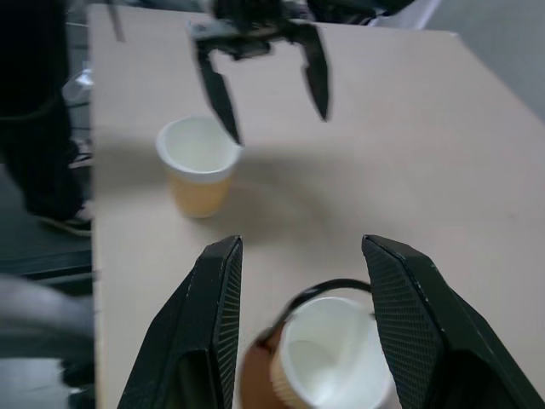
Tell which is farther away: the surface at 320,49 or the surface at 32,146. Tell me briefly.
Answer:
Farther: the surface at 32,146
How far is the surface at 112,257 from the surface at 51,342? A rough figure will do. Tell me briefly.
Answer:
Somewhere around 28 cm.
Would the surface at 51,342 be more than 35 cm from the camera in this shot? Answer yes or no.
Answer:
Yes.
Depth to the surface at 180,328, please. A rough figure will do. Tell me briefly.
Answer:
Somewhere near 6 cm.
